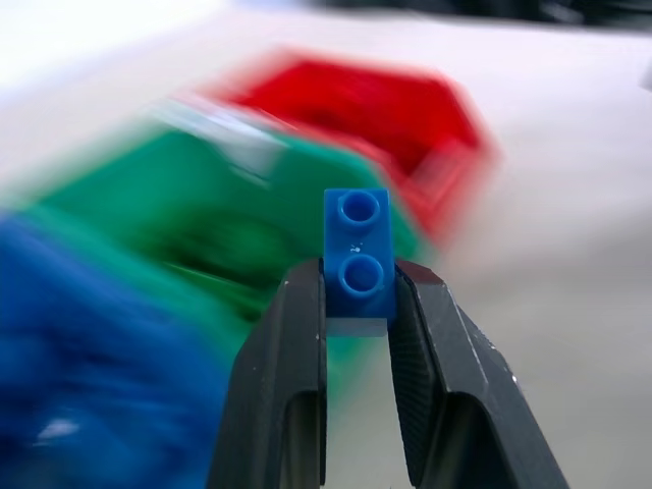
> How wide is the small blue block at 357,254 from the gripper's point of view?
That'd be about 15 mm.
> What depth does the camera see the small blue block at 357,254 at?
About 87 mm from the camera.
